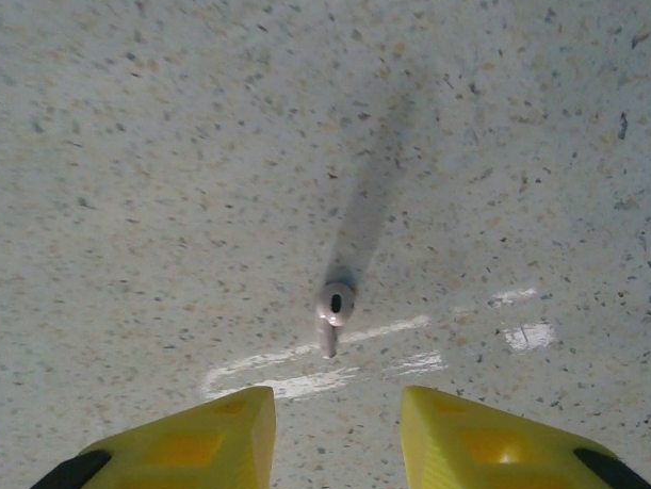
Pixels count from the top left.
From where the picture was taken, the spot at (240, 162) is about 15 cm away.
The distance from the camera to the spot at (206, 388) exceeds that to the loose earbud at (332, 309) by 4 cm.
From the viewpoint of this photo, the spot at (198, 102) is 15 cm away.
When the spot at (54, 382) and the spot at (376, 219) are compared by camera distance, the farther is the spot at (54, 382).
